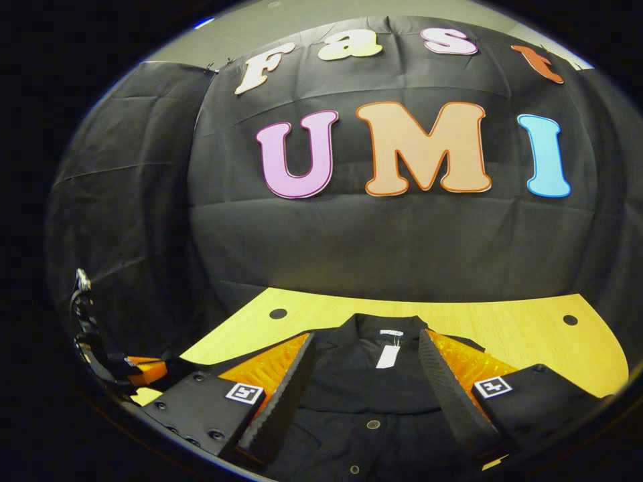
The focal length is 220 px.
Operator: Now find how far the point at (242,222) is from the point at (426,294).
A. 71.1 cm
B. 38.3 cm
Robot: A
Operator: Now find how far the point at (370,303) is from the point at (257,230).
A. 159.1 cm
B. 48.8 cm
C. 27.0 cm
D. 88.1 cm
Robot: B
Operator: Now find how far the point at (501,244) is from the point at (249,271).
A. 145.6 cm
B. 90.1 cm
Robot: B
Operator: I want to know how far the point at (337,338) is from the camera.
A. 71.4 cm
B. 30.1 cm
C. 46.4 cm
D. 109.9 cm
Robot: C
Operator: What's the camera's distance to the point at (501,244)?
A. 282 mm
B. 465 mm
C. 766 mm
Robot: B
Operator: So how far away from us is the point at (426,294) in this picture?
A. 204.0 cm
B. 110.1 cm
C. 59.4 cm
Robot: C
